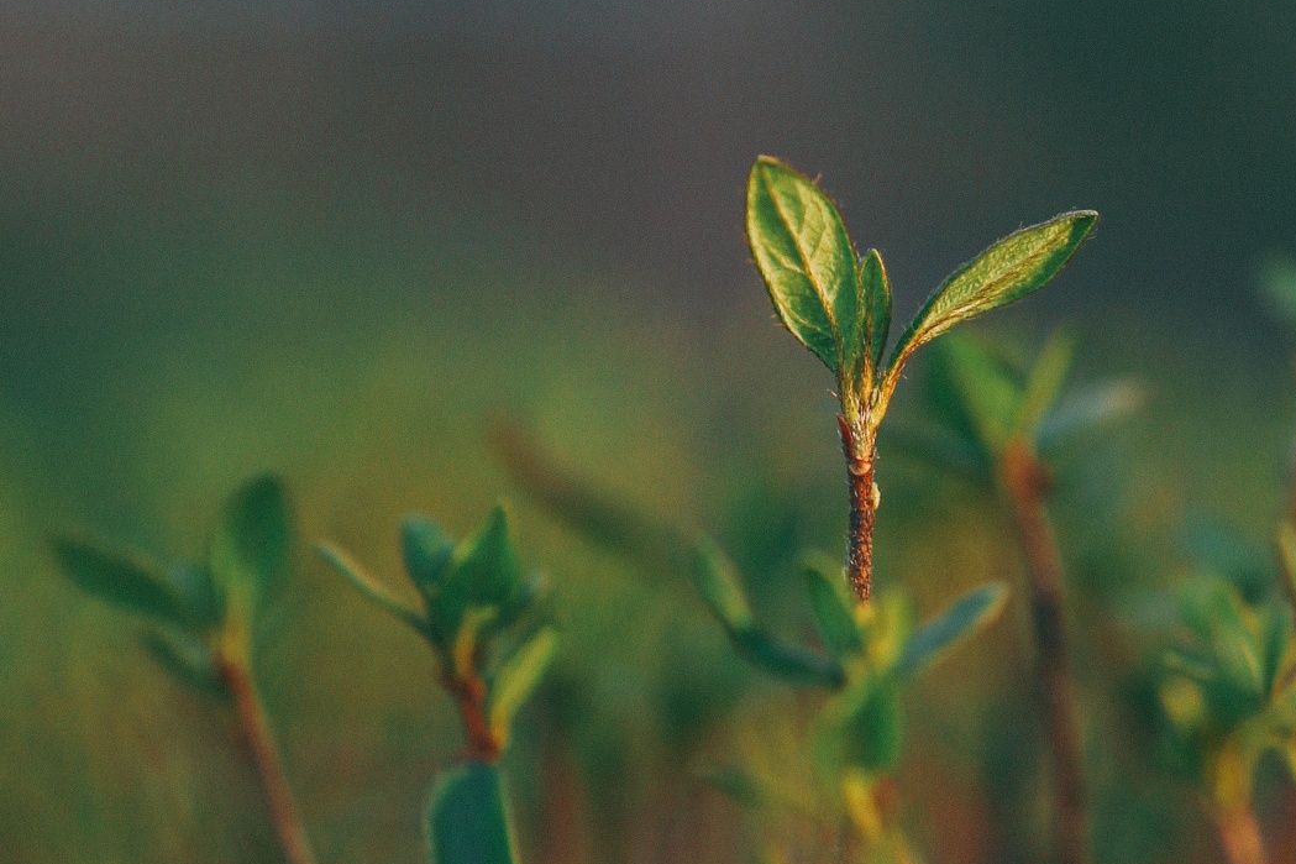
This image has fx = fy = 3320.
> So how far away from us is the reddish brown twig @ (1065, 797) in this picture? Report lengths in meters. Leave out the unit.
0.360
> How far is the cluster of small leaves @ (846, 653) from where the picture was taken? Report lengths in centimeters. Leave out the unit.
28.3
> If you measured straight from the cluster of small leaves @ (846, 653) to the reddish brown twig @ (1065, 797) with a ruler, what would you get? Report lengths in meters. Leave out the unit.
0.083
